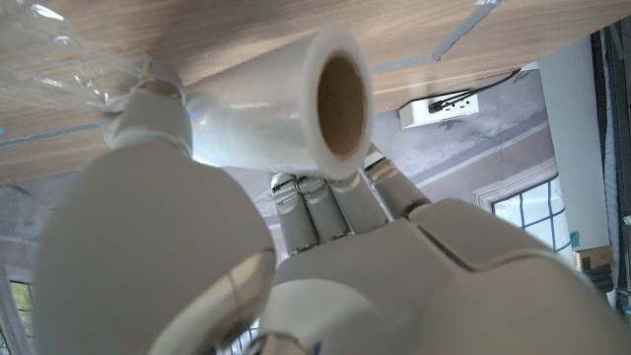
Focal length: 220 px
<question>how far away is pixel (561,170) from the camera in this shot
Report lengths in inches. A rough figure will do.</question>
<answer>Approximately 20 inches.</answer>
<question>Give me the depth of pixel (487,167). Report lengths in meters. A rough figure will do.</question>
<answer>Somewhere near 0.53 meters.</answer>
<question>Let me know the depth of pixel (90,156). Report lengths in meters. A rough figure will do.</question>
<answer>Approximately 0.43 meters.</answer>
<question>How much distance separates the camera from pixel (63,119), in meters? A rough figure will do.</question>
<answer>Roughly 0.25 meters.</answer>
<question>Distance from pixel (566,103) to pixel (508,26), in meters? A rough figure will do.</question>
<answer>About 0.48 meters.</answer>
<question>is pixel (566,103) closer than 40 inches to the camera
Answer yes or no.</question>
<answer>Yes</answer>
